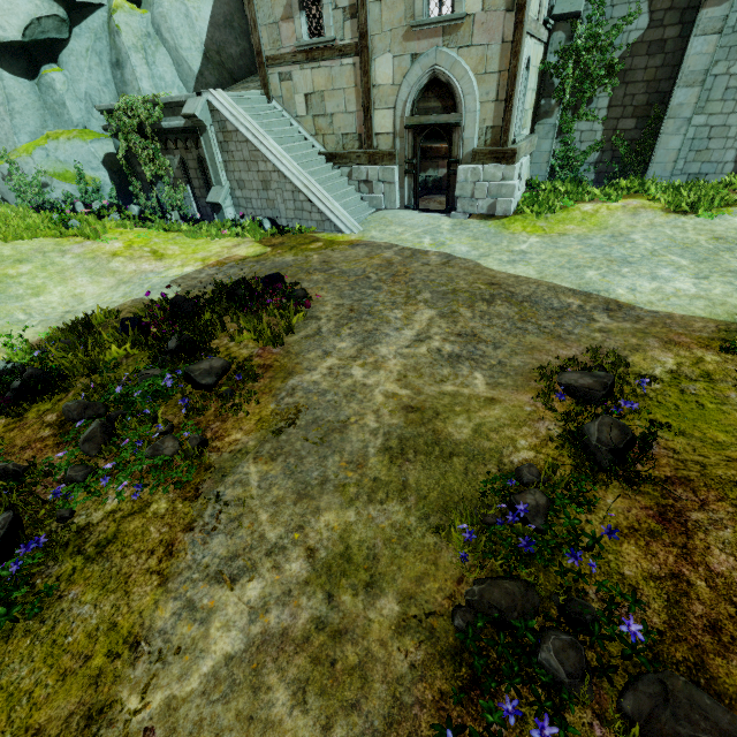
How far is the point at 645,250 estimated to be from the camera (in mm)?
8547

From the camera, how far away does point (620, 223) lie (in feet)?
32.8

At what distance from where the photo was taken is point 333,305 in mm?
7238

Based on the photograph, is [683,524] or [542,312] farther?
[542,312]

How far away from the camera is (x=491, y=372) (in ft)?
17.7

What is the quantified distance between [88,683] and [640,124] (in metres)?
17.5

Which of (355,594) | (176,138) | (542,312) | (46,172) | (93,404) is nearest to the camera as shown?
(355,594)

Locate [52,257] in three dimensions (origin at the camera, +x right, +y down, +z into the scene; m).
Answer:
(-8.09, -2.84, 9.43)

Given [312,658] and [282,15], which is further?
[282,15]

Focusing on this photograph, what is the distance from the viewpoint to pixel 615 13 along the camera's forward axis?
1112cm

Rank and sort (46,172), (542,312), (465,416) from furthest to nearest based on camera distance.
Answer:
(46,172) → (542,312) → (465,416)

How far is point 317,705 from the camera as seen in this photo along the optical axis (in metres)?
2.40

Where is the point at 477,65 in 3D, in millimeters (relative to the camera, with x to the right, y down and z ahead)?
(2870, -8003, 9719)

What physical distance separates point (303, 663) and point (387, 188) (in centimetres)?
1274

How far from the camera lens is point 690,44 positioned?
34.0 ft

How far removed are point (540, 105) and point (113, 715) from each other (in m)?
16.9

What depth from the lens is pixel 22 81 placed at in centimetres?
1422

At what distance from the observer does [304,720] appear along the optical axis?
2.34 m

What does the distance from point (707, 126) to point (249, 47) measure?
59.1 ft

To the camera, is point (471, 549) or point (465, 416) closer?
point (471, 549)

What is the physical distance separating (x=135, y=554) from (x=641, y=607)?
13.3 ft

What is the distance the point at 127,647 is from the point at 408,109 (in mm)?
13125

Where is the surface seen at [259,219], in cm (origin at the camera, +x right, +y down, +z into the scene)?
(-365, -500, 1236)
